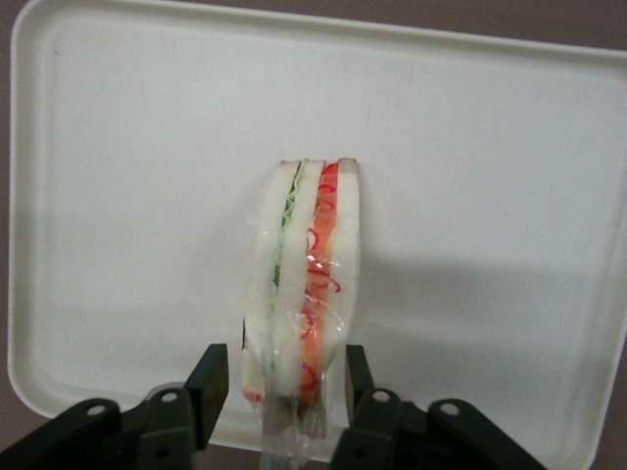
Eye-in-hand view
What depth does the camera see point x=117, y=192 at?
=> Approximately 23.8 cm.
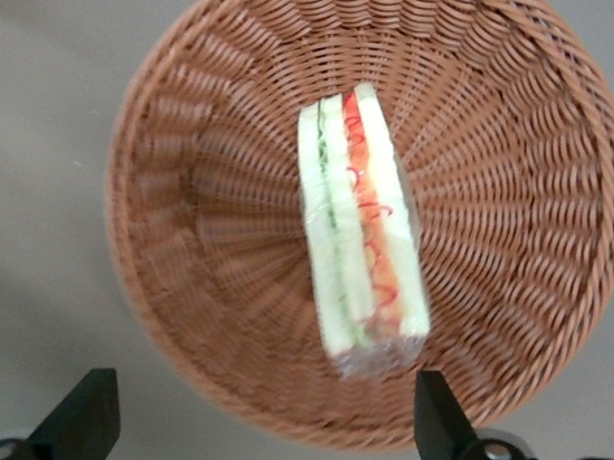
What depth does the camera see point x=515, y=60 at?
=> Approximately 27.4 cm.
